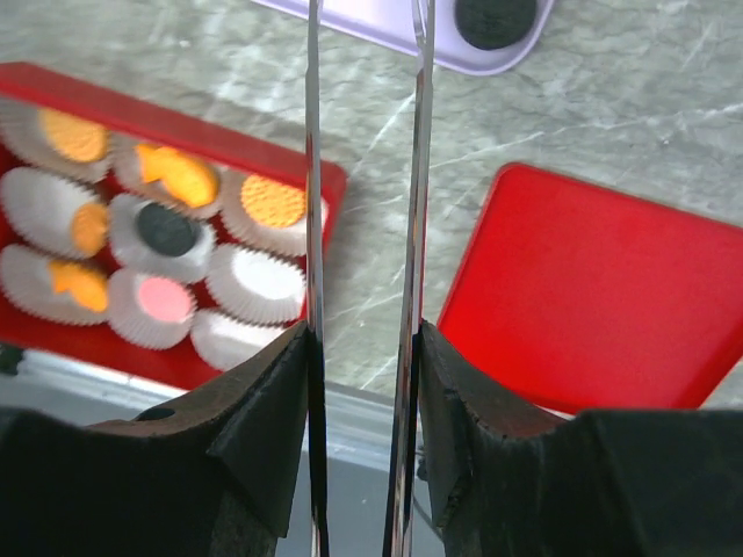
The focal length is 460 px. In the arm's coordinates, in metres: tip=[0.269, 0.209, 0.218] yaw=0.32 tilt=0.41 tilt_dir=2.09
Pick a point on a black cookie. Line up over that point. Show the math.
Black cookie: pixel (166, 231)
Where the gripper would land: (400, 172)
Error right in the picture ≈ -0.179 m
Error up in the picture ≈ -0.044 m
Picture right, in the arm's axes = (cos(yaw), sin(yaw)) = (cos(0.32), sin(0.32)) = (0.949, 0.315)
Picture up, in the arm's axes = (-sin(yaw), cos(yaw)) = (-0.315, 0.949)
Move = error right × picture right + error up × picture up = -0.179 × (0.949, 0.315) + (-0.044) × (-0.315, 0.949) = (-0.156, -0.098) m
Goal = tip + move = (0.269, 0.209) + (-0.156, -0.098) = (0.113, 0.111) m
Length of the move = √((-0.156)² + (-0.098)²) = 0.184 m
Lined up before moving (within 0.02 m)? 0.184 ≥ 0.02, so no
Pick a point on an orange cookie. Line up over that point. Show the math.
Orange cookie: pixel (76, 138)
Where the gripper would land: (400, 172)
Error right in the picture ≈ -0.229 m
Error up in the picture ≈ 0.026 m
Picture right, in the arm's axes = (cos(yaw), sin(yaw)) = (cos(0.32), sin(0.32)) = (0.949, 0.315)
Picture up, in the arm's axes = (-sin(yaw), cos(yaw)) = (-0.315, 0.949)
Move = error right × picture right + error up × picture up = -0.229 × (0.949, 0.315) + 0.026 × (-0.315, 0.949) = (-0.226, -0.047) m
Goal = tip + move = (0.269, 0.209) + (-0.226, -0.047) = (0.043, 0.162) m
Length of the move = √((-0.226)² + (-0.047)²) = 0.231 m
Lined up before moving (within 0.02 m)? 0.231 ≥ 0.02, so no
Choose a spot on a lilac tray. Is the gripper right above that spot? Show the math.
Lilac tray: pixel (383, 22)
Where the gripper would land: (400, 172)
Error right in the picture ≈ -0.011 m
Error up in the picture ≈ 0.096 m
Picture right, in the arm's axes = (cos(yaw), sin(yaw)) = (cos(0.32), sin(0.32)) = (0.949, 0.315)
Picture up, in the arm's axes = (-sin(yaw), cos(yaw)) = (-0.315, 0.949)
Move = error right × picture right + error up × picture up = -0.011 × (0.949, 0.315) + 0.096 × (-0.315, 0.949) = (-0.041, 0.088) m
Goal = tip + move = (0.269, 0.209) + (-0.041, 0.088) = (0.228, 0.297) m
Length of the move = √((-0.041)² + 0.088²) = 0.097 m
Lined up (within 0.02 m)? 0.097 ≥ 0.02, so no
